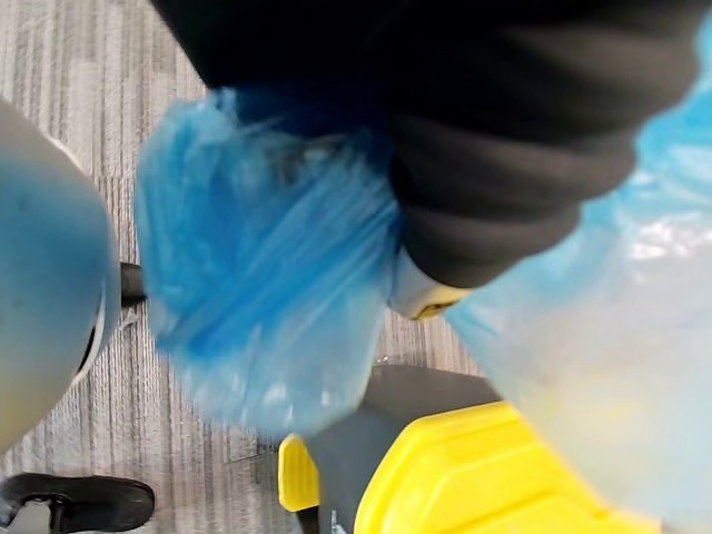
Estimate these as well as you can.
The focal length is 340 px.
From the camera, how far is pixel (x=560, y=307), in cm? 14.4 centimetres
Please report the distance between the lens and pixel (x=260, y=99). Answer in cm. 8.2 centimetres
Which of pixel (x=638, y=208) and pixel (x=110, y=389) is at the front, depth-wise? Pixel (x=638, y=208)
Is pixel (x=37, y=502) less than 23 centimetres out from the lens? No
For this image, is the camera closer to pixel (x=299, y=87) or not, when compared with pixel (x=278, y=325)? Yes
